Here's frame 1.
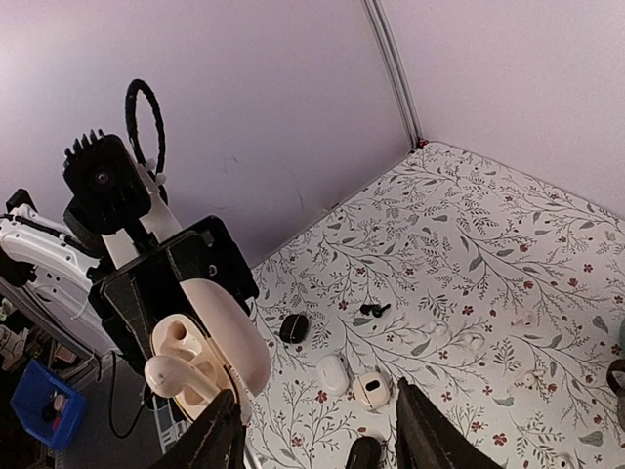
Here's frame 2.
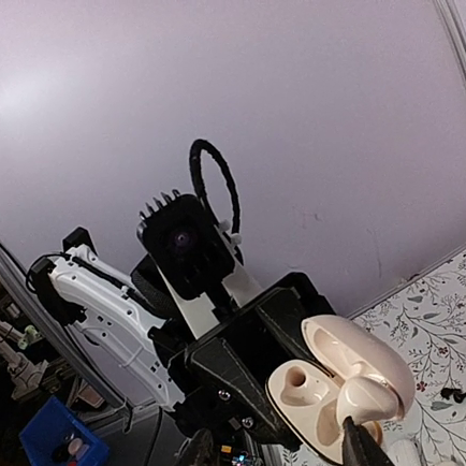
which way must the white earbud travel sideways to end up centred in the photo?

Left

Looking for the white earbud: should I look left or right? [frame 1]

Left

